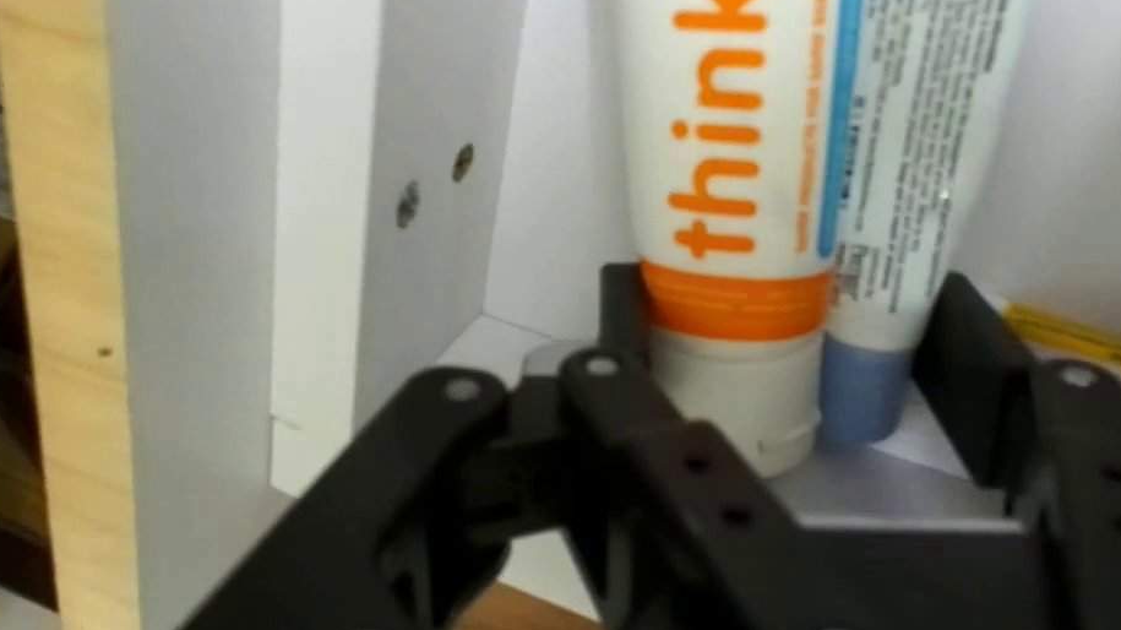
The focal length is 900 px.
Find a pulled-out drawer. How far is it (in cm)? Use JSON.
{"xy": [196, 141], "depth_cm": 11.8}
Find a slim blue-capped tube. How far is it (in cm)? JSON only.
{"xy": [930, 68], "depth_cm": 14.3}
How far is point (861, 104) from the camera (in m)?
0.148
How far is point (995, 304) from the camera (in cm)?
16.4
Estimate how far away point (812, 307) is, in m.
0.155
